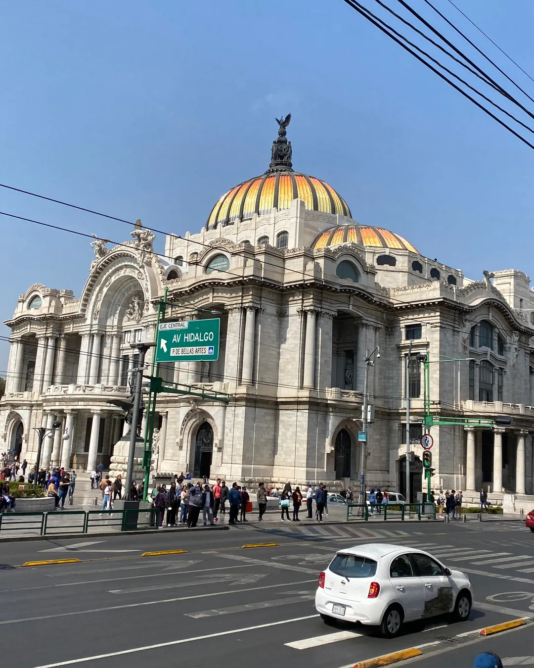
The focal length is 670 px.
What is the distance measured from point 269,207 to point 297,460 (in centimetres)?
2720

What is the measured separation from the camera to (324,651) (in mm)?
10031

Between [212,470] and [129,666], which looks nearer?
[129,666]

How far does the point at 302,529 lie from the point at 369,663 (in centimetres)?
2005

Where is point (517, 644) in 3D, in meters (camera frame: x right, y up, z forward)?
(4.06, -5.02, 10.78)

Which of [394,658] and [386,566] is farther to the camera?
[386,566]

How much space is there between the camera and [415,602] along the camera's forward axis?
11570 mm

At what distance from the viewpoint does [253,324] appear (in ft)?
160

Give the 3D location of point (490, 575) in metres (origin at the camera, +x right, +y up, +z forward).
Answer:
(6.01, -6.49, 17.91)

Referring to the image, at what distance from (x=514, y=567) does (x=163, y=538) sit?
1198 cm

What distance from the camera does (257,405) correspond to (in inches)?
1885

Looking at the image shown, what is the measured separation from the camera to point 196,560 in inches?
738

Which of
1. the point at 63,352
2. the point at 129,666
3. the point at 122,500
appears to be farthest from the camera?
the point at 63,352

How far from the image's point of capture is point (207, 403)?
49.1 meters

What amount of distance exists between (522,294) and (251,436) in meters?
44.5

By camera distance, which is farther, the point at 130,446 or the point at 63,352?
the point at 63,352

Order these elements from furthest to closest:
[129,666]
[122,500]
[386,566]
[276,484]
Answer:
[276,484]
[122,500]
[386,566]
[129,666]

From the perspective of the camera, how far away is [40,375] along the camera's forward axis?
6938cm

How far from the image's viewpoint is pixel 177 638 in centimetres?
1032

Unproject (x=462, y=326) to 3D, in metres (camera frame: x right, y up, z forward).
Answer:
(15.96, 0.63, 54.56)

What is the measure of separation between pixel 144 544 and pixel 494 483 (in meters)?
35.5

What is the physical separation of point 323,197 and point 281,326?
750 inches

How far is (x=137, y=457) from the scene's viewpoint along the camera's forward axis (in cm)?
4778
